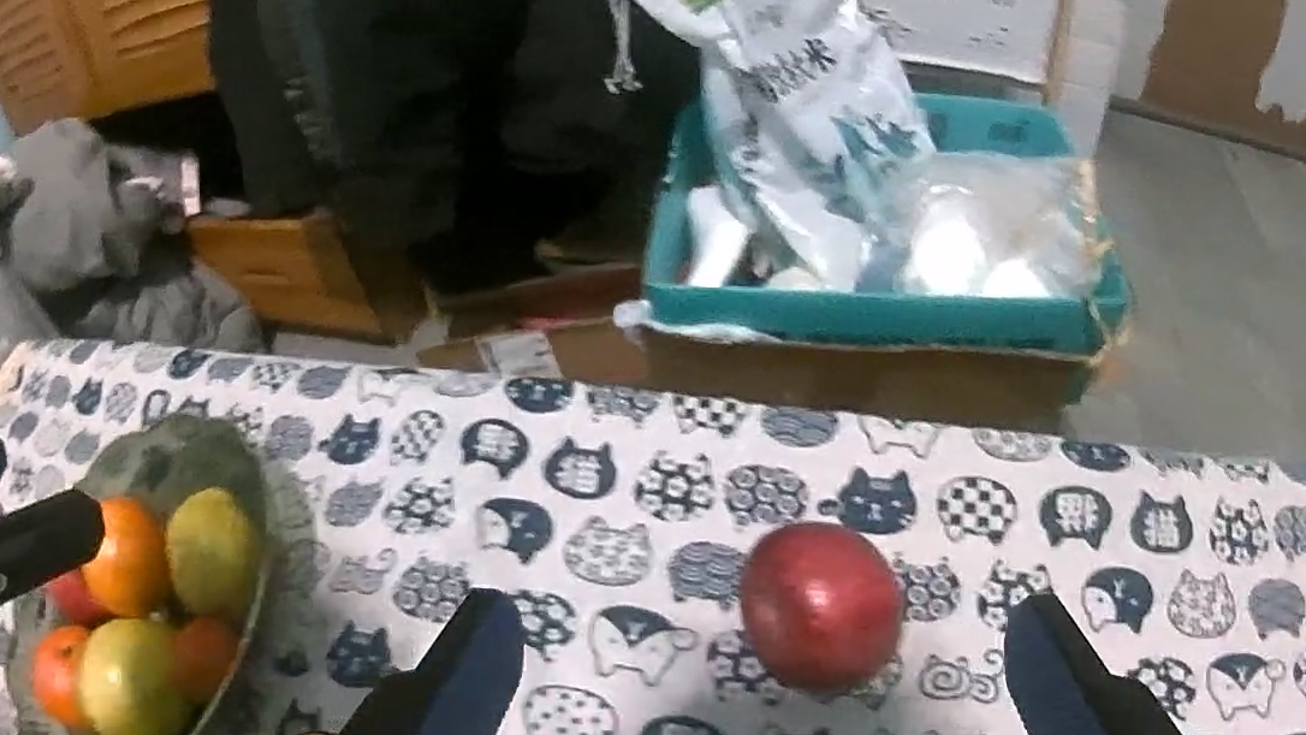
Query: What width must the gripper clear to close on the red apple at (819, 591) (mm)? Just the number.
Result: 65
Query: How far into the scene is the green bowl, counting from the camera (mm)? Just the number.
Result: 391
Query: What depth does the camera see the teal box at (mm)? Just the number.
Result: 652
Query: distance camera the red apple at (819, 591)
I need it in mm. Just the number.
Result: 285
